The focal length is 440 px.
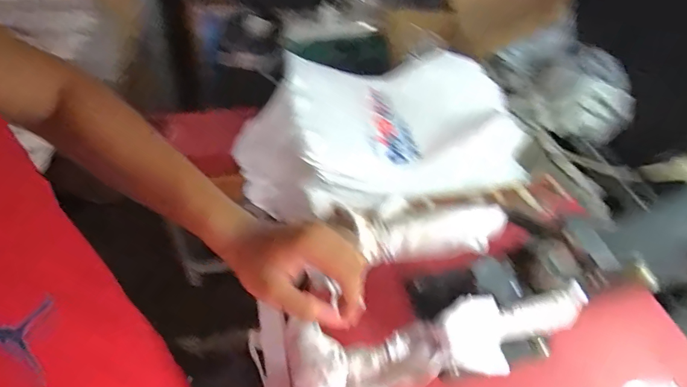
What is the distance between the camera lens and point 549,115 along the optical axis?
100.5 centimetres

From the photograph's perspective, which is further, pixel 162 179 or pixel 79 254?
pixel 162 179

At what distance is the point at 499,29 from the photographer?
3.954 ft

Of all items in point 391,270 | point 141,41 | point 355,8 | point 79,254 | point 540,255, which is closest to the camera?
point 79,254

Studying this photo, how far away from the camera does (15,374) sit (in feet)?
0.743

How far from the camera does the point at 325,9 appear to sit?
51.06 inches

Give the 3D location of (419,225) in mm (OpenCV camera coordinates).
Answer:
(78, 33, 450)

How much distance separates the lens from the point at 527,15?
1152 mm

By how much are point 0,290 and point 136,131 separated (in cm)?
21.6

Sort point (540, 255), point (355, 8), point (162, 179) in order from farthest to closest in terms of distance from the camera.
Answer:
point (355, 8)
point (540, 255)
point (162, 179)

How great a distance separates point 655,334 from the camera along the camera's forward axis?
0.518 m

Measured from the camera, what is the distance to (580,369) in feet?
1.618

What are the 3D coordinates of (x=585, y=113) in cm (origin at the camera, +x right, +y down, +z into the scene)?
(53.9, -17.8, 97.5)

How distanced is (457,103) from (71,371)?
0.813 meters

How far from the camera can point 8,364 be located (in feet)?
0.731

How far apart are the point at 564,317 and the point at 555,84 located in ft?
2.470

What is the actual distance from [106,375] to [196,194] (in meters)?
0.166

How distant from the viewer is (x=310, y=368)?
1.217ft

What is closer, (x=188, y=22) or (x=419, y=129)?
(x=419, y=129)

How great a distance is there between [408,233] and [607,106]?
29.88 inches

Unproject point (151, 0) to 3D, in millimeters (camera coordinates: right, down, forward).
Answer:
(-741, -746, 1691)

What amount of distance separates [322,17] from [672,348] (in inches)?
45.91

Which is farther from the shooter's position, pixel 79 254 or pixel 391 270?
pixel 391 270
